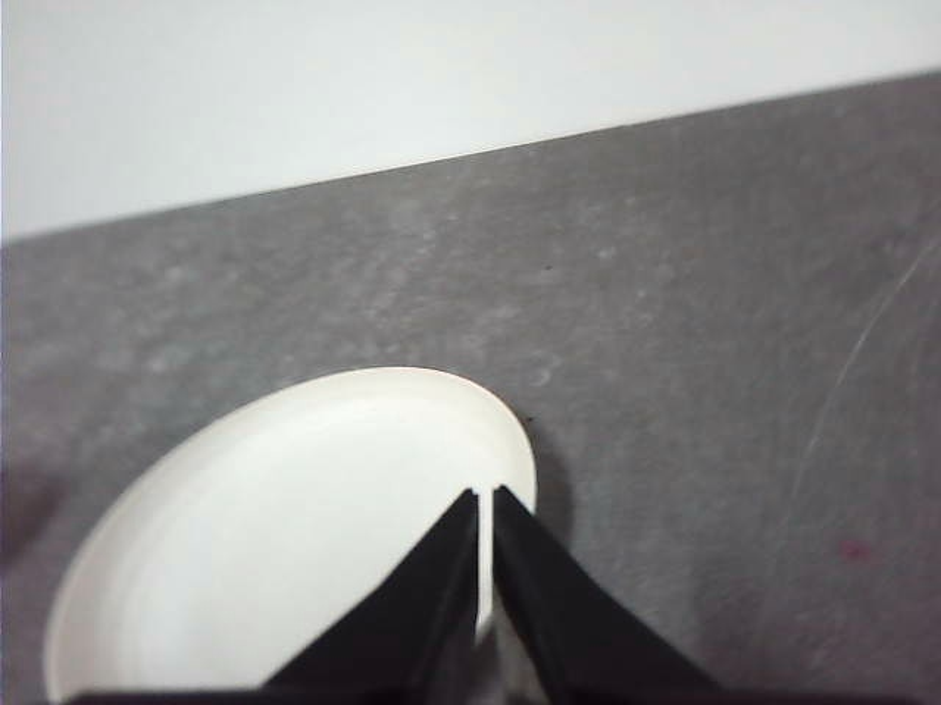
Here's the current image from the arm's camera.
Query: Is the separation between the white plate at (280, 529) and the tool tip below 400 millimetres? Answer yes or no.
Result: yes
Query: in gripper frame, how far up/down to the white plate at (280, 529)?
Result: down by 116 millimetres
